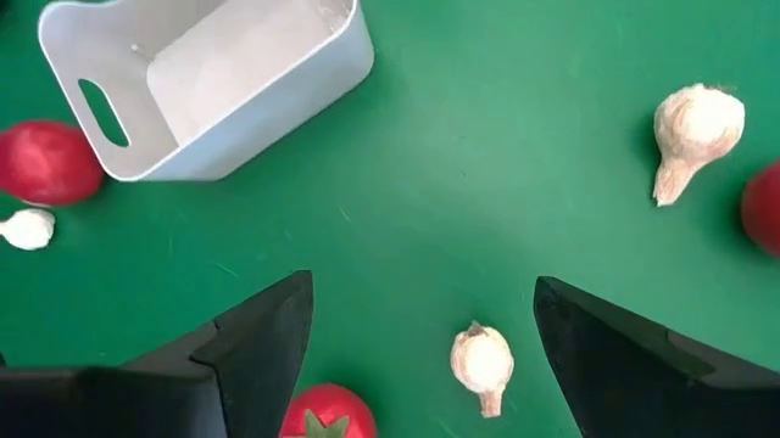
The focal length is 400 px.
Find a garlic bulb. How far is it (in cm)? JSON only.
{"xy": [700, 114], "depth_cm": 22.1}
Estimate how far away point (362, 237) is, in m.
0.300
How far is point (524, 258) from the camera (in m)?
0.278
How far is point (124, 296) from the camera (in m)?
0.340
